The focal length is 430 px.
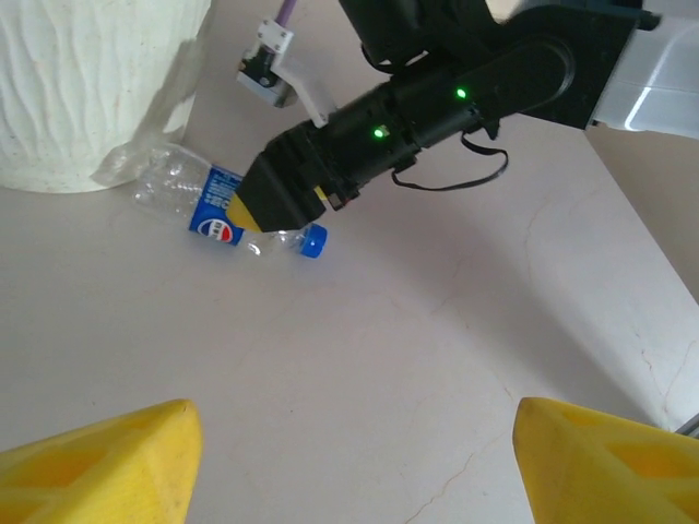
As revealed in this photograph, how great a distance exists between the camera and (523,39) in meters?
0.22

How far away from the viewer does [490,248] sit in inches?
20.10

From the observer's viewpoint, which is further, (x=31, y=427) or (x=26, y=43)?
(x=31, y=427)

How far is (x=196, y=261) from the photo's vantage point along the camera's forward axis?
359 millimetres

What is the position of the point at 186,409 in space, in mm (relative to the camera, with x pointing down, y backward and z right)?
(30, -87, -33)

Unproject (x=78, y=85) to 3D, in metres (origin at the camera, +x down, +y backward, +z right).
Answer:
(-0.104, -0.251, -0.161)

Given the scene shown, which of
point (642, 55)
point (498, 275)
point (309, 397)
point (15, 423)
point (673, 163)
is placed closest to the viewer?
point (642, 55)

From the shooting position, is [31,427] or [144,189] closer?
[31,427]

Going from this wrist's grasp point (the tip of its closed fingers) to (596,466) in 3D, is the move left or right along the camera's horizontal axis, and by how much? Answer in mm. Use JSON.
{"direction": "right", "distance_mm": 35}

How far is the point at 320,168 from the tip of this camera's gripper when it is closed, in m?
0.22

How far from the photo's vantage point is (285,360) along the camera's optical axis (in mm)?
352

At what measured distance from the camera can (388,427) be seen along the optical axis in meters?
0.36

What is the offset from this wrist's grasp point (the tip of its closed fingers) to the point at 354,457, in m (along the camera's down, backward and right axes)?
(0.121, -0.245, 0.002)

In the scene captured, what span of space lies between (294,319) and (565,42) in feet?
0.90

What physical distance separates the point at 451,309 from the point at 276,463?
0.748ft

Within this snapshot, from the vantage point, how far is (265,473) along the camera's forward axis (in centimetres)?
30.9

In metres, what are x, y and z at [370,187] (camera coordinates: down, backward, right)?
(-0.082, -0.477, 0.023)

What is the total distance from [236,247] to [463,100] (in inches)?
8.89

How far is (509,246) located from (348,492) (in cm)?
34.2

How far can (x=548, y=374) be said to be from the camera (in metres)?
0.46

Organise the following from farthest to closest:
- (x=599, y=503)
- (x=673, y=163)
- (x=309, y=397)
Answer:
(x=673, y=163) → (x=309, y=397) → (x=599, y=503)

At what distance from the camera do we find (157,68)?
0.28 meters

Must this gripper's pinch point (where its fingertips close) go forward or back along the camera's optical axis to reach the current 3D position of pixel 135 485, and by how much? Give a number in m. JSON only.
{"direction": "back", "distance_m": 0.025}

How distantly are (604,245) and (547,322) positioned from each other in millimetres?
204

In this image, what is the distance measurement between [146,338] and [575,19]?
0.33 m

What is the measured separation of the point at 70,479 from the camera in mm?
71

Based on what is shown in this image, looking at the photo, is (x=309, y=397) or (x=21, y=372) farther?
(x=309, y=397)
